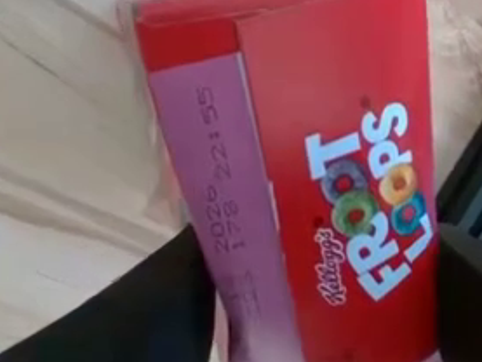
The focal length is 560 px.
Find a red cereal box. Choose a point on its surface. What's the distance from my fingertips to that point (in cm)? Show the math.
Where the fingertips would meet: pixel (320, 249), depth ~ 10.9 cm
Red cereal box: pixel (301, 176), depth ~ 8.1 cm
Forward = object depth - fingertip depth = 8.1 - 10.9 = -2.8 cm
Right of the fingertips ~ -0.5 cm
Down from the fingertips ~ -1.5 cm
Straight-line distance = sqrt(forward**2 + right**2 + down**2) = sqrt((-2.8)**2 + (-0.5)**2 + (-1.5)**2) = 3.2 cm
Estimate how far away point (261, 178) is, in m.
0.080
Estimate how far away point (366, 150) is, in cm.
8.2
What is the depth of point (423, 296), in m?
0.091
